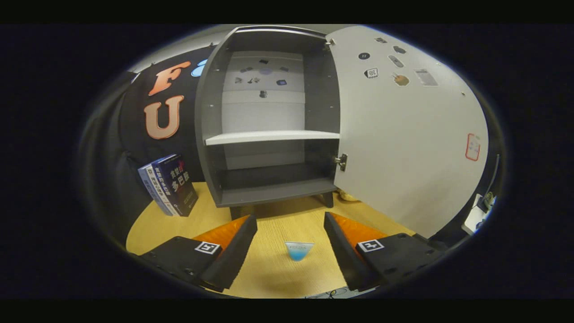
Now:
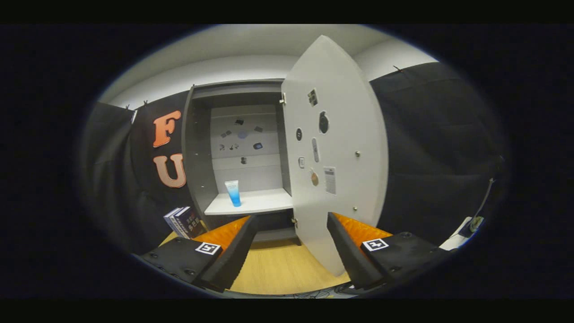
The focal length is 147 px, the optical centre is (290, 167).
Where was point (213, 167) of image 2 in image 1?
[222, 100]
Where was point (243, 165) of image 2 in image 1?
[261, 99]
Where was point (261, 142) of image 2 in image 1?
[286, 79]
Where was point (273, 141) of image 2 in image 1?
[298, 81]
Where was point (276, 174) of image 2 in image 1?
[298, 112]
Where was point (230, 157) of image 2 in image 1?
[247, 90]
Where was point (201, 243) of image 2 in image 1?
on the gripper
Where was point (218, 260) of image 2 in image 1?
on the gripper
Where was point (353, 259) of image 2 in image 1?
on the gripper
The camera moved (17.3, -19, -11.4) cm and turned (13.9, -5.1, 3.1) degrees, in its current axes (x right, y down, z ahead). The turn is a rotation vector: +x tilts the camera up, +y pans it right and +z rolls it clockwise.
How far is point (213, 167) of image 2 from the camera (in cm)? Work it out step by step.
Same point in image 1: (222, 100)
Lens distortion: too large to triangulate
Depth ≈ 73.9 cm
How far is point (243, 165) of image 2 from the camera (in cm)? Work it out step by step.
Same point in image 1: (261, 99)
Lens distortion: too large to triangulate
Depth ≈ 78.6 cm
